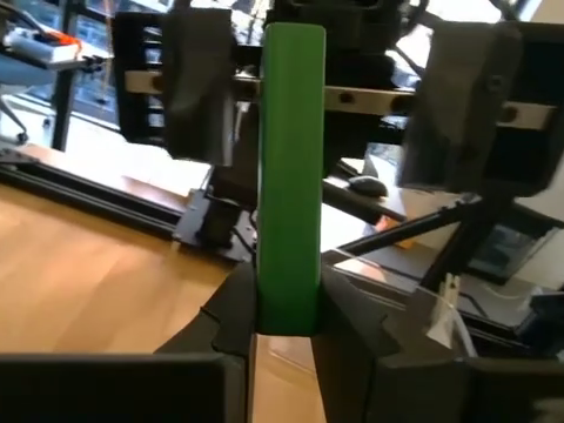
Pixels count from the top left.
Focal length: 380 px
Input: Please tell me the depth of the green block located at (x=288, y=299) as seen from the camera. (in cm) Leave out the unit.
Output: 9.1
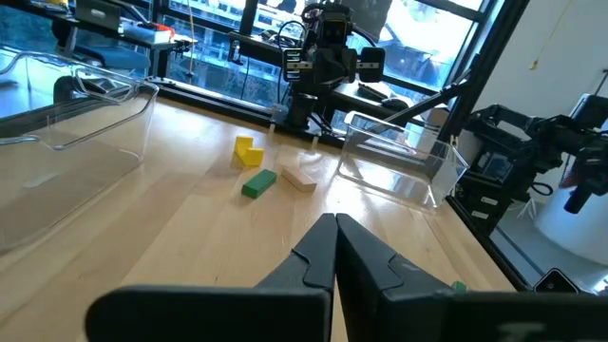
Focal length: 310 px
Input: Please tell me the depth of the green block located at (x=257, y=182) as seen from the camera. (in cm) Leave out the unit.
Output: 46.9
